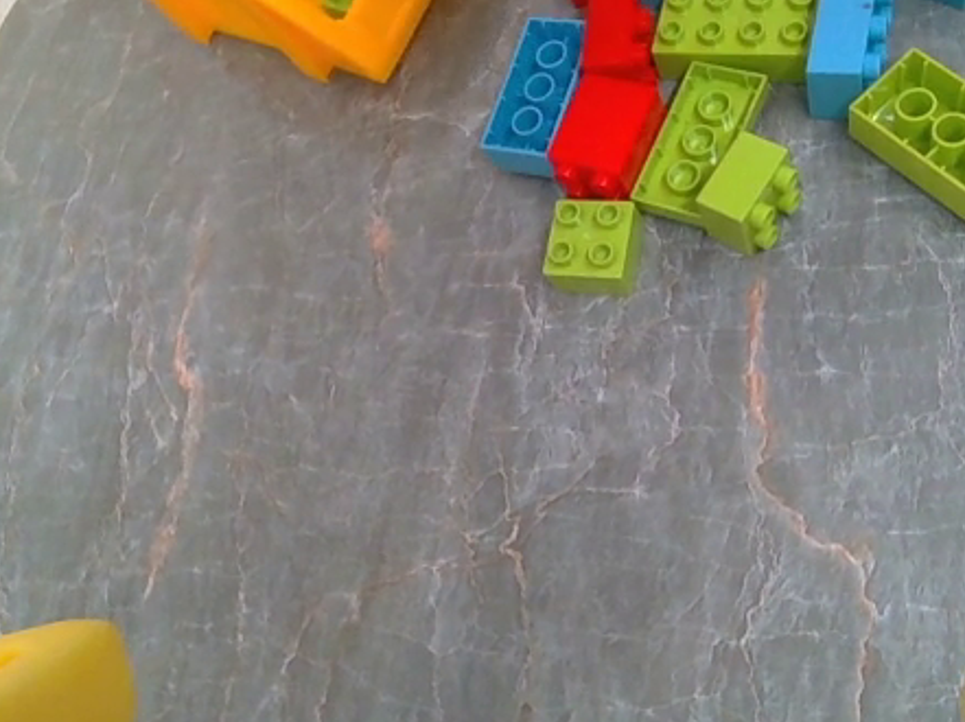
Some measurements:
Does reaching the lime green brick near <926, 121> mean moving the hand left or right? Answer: Right, that's it.
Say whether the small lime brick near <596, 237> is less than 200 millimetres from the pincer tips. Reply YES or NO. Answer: NO
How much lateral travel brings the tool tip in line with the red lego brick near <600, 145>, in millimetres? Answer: Looks like 20 millimetres to the right.
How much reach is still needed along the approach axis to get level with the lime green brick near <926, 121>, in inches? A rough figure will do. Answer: About 9 inches along the axis.
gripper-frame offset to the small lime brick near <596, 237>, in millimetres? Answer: The gripper should go 19 millimetres to the right, 35 millimetres down and 245 millimetres forward.
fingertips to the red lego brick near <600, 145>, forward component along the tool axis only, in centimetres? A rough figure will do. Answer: 26 centimetres along the approach axis.
